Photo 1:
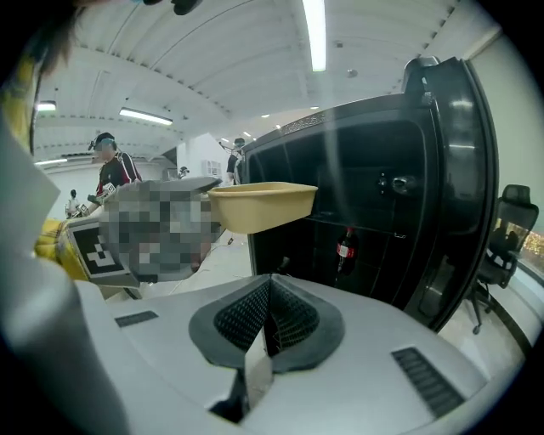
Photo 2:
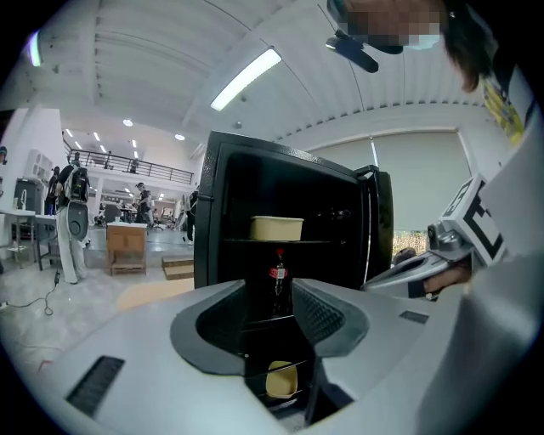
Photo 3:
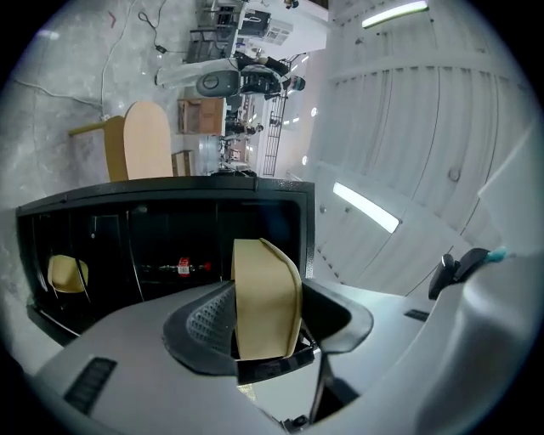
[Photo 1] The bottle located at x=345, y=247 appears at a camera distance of 321 mm.
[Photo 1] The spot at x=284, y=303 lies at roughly 83 mm from the camera.
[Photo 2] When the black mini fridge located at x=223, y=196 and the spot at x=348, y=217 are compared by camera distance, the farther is the spot at x=348, y=217.
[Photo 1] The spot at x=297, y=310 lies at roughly 72 mm from the camera.
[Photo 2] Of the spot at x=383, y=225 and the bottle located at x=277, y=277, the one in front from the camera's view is the spot at x=383, y=225.
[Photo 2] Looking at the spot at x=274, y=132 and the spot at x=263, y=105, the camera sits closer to the spot at x=263, y=105.
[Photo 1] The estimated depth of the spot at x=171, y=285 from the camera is 1039 mm.
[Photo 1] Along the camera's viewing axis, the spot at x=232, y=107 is 2135 mm out.
